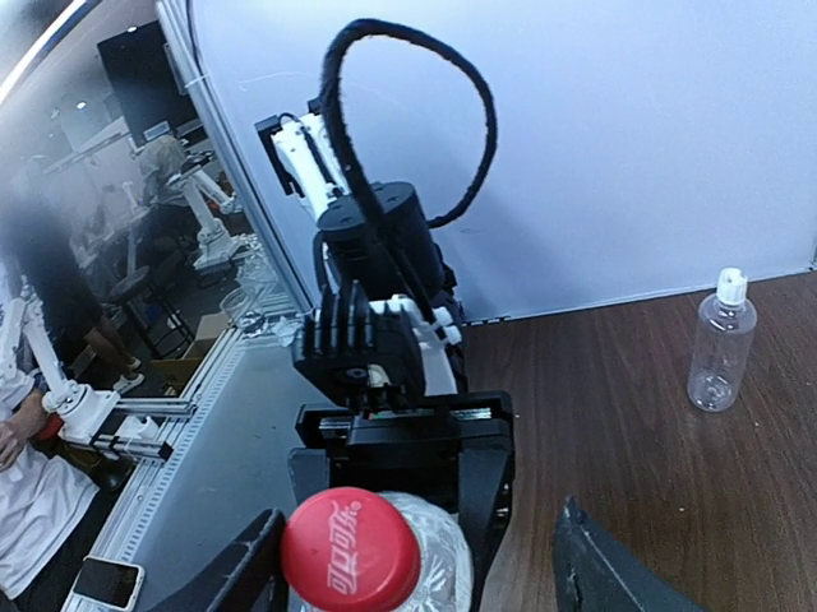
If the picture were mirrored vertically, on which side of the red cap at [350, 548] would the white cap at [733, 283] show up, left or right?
Right
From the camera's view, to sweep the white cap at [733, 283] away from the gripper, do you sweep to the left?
No
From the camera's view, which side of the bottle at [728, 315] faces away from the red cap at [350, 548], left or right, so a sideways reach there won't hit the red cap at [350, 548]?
Right
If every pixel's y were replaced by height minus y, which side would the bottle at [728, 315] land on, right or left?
Right
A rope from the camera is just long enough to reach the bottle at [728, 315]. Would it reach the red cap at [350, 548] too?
Yes
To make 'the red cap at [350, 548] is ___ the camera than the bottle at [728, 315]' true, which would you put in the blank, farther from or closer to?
Closer to
